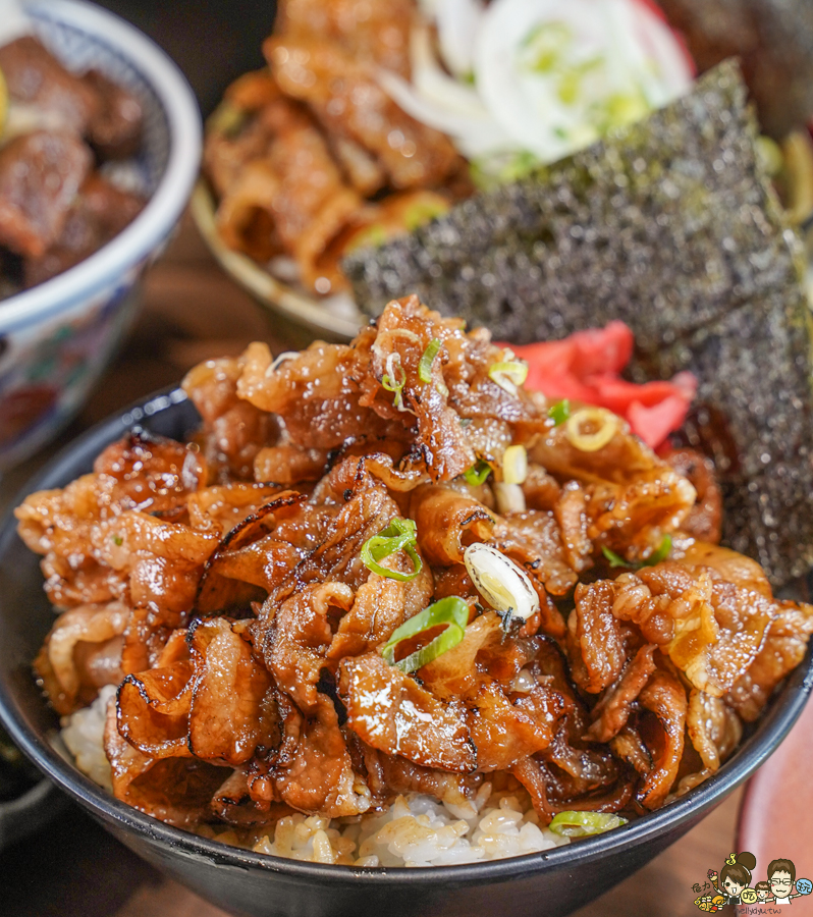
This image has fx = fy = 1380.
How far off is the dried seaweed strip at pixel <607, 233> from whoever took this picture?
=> 33.6 centimetres
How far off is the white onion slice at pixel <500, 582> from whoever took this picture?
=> 23.1 centimetres
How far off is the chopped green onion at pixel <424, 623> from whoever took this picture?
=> 22.6 centimetres
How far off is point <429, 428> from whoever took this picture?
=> 23.7 centimetres
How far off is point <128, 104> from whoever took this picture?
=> 42.6 centimetres
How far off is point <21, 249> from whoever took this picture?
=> 37.4 centimetres
